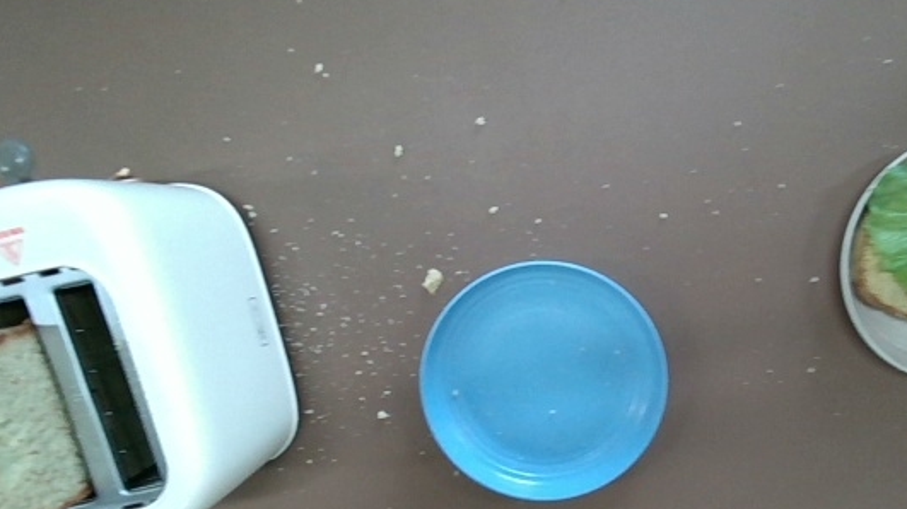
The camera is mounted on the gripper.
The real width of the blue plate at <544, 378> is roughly 20.1 centimeters.
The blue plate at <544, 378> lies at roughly 54.9 centimeters from the camera.
